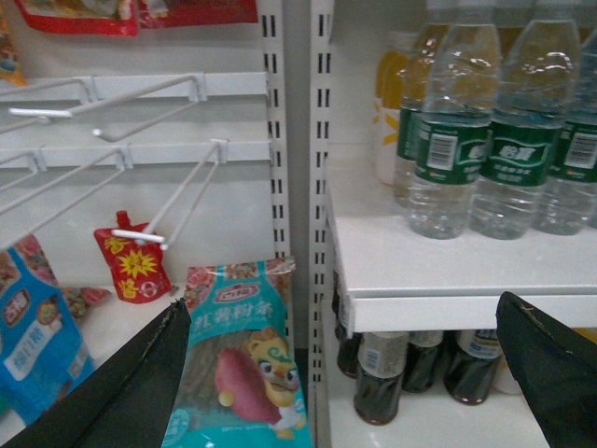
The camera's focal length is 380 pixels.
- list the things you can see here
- clear bottles with green labels, orange-yellow bottles, dark bottles, colorful packets, white hooks, white shelves, gripper fingers
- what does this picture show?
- a store-style shelf unit with colorful snack-type packets on the left and bottles on the right, with dark gripper fingers at the lower edges.
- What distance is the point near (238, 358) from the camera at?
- Approximately 498 mm.
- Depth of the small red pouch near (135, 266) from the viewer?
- Approximately 640 mm.
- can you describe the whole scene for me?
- a white shelving unit is split by a slotted upright post, with empty-looking hooks and a few bright packets on the left side. on the right, clear bottles with green labels stand on a shelf in front of orange-yellow ones, and dark bottles sit on the level below. two dark gripper fingers reach in from the bottom corners.
